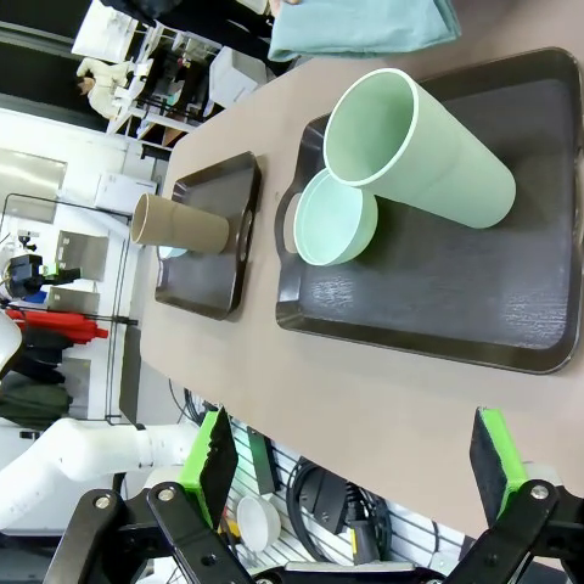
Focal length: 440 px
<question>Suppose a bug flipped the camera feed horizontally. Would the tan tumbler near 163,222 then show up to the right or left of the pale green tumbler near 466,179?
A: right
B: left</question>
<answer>A</answer>
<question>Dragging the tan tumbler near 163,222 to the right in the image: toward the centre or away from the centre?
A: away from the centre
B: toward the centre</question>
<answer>B</answer>
